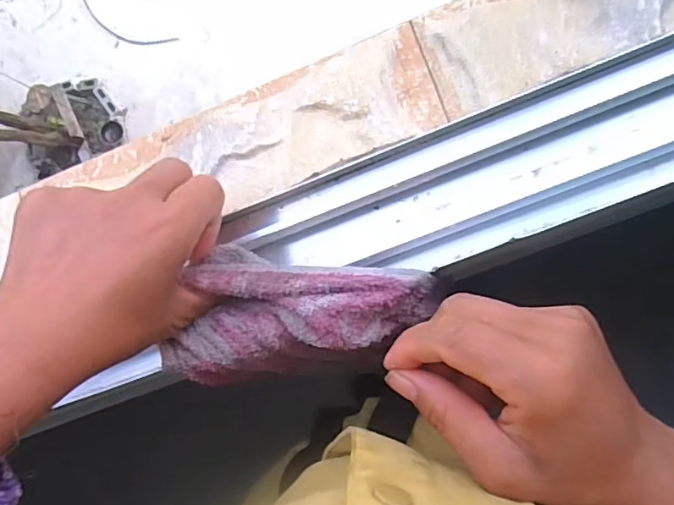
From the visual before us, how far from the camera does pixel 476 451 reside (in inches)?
8.50

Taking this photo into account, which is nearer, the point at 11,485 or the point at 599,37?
the point at 11,485

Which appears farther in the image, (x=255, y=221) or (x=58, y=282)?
(x=255, y=221)

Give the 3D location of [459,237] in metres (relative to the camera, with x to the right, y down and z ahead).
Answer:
(0.067, -0.008, 0.291)

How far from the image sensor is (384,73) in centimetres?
31.4

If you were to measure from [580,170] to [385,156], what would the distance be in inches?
4.10

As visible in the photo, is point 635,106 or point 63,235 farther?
point 635,106

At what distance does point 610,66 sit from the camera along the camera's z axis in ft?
0.93

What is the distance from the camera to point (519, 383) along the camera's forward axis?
0.19 metres

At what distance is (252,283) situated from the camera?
27.4 cm

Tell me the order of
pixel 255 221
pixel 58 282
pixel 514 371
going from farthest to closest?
1. pixel 255 221
2. pixel 58 282
3. pixel 514 371

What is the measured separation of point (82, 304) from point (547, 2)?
0.28 m

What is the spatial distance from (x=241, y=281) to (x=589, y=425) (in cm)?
17.1

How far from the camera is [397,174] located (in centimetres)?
30.7

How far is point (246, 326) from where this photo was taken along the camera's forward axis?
0.28 m

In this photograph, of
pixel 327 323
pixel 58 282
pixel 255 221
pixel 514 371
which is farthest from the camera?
pixel 255 221

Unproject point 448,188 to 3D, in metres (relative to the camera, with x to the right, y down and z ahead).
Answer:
(0.062, -0.035, 0.298)

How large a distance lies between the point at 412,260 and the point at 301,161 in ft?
0.29

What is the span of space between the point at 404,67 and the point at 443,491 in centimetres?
22.9

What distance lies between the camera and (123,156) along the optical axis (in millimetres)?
356

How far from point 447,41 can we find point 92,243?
0.22 m

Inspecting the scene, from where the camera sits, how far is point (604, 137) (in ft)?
0.92

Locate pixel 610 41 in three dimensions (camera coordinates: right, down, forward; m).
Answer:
(0.146, -0.112, 0.284)
